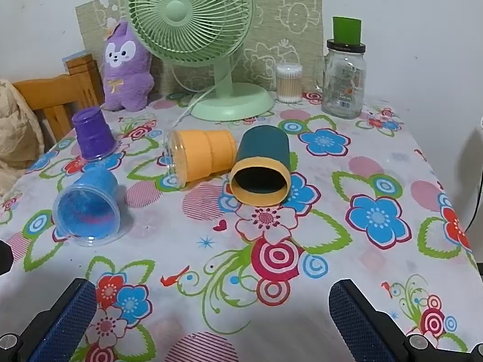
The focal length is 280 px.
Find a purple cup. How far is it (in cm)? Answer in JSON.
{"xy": [95, 134], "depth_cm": 42.7}
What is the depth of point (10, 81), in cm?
71.0
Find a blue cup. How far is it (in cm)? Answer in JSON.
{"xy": [89, 207], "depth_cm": 33.8}
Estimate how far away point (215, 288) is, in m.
0.243
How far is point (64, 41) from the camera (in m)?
0.611
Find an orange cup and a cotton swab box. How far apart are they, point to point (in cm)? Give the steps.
Orange cup: pixel (203, 159), depth ≈ 33.2 cm
Cotton swab box: pixel (290, 84), depth ≈ 51.5 cm
Gap in the image plane ≈ 25.0 cm
Depth gap = 51.5 - 33.2 = 18.3 cm
Total distance = √(gap in the image plane² + depth gap²) = √(25.0² + 18.3²) = 31.0 cm
